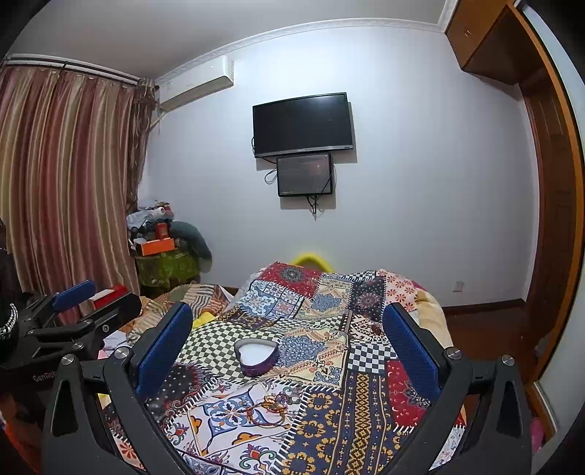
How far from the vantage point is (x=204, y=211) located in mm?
1915

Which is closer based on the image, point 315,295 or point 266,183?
point 315,295

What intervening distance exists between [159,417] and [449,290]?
1926 mm

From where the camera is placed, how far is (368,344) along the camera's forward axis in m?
0.467

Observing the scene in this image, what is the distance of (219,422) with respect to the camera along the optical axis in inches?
9.66

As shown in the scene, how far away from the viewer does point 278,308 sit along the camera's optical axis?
0.782m

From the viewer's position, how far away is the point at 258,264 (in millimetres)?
1862

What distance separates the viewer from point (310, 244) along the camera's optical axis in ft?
5.573

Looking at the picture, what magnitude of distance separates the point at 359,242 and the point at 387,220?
25.7cm

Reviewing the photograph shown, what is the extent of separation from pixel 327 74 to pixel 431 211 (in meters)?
1.298

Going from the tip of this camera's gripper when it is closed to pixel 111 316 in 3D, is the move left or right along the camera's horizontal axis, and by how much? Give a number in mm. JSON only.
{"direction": "left", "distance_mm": 110}

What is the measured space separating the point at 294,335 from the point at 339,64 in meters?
1.846

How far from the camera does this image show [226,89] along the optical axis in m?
1.640

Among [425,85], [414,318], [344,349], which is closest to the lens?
[344,349]

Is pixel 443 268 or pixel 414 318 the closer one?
pixel 414 318

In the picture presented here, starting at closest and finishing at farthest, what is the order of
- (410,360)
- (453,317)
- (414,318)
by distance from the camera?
1. (410,360)
2. (414,318)
3. (453,317)

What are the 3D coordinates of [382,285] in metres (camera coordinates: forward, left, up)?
(0.853, -0.398, -0.181)

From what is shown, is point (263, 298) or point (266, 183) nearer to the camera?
point (263, 298)

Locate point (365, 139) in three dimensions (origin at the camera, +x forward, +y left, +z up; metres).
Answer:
(1.415, -0.571, 0.728)

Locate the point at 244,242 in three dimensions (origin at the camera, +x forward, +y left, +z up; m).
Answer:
(1.858, 0.333, -0.004)

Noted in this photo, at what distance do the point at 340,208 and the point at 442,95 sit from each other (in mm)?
1273

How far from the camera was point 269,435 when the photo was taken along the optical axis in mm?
225

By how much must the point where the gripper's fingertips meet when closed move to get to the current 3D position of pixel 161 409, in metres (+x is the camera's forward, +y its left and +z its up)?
(0.150, 0.226, -0.270)

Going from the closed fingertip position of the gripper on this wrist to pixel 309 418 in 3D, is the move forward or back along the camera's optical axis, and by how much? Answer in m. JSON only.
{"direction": "forward", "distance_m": 0.135}

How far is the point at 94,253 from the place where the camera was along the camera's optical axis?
140.2cm

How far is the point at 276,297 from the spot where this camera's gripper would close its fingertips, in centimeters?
72.3

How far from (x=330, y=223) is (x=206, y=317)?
1.118 metres
